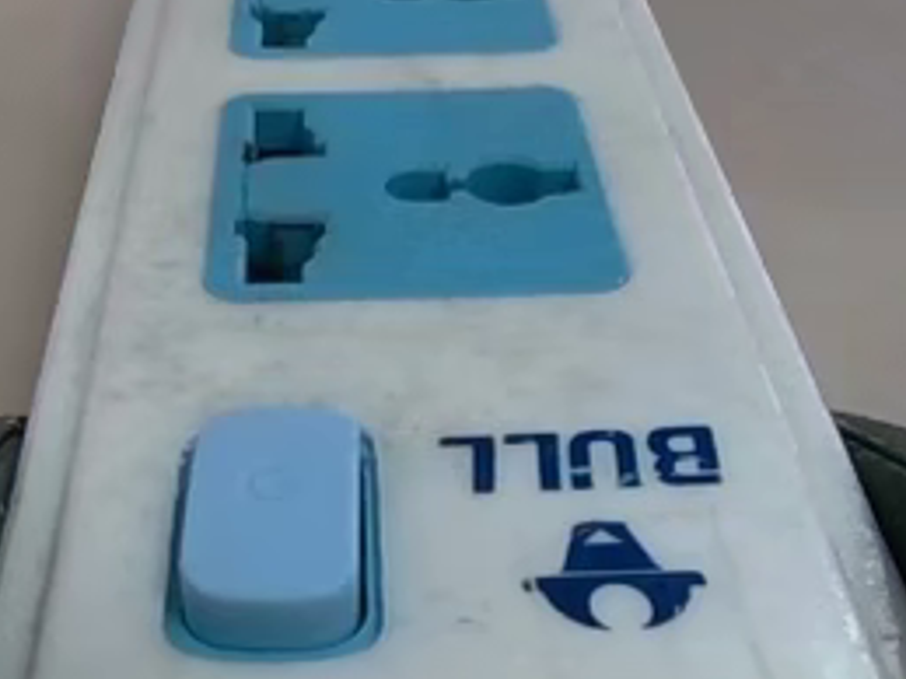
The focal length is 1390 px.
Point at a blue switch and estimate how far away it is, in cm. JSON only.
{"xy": [278, 484], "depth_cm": 8.4}
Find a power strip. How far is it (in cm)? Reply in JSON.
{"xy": [459, 677], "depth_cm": 7.6}
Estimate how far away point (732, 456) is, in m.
0.09
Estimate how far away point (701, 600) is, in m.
0.08
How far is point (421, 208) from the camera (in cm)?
11.4
